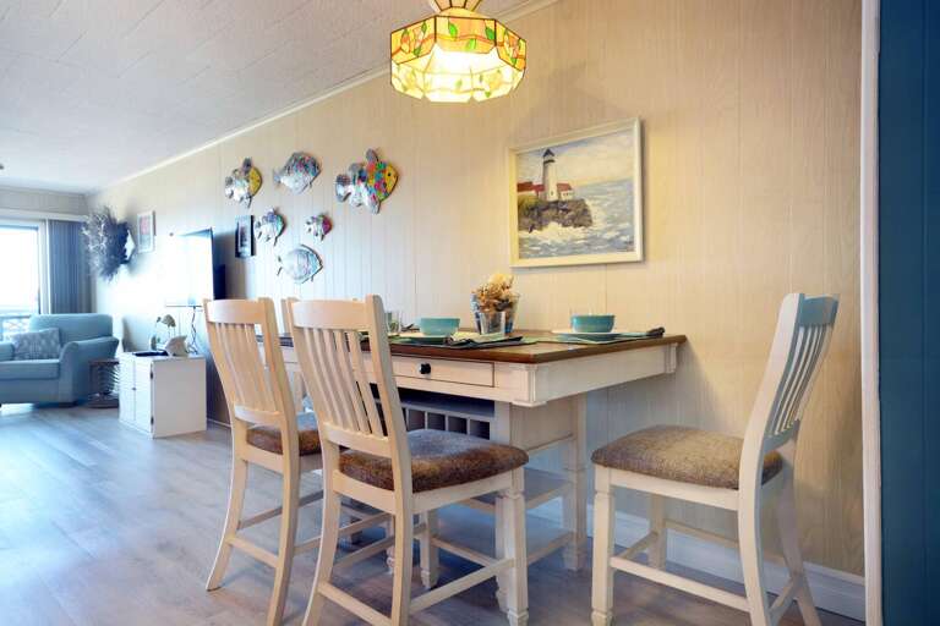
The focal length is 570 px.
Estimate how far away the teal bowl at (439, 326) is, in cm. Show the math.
Edge pixels: (419, 326), (459, 326)
True size ≈ 14.0 cm
Size in the image = 459 - 419 = 40 px
Depth = focal length × true size / size in the image = 570 × 14.0 / 40 = 199.5 cm
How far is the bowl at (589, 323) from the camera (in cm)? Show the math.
Edge pixels: (570, 323), (614, 323)
True size ≈ 15.3 cm
Size in the image = 614 - 570 = 44 px
Depth = focal length × true size / size in the image = 570 × 15.3 / 44 = 198.2 cm
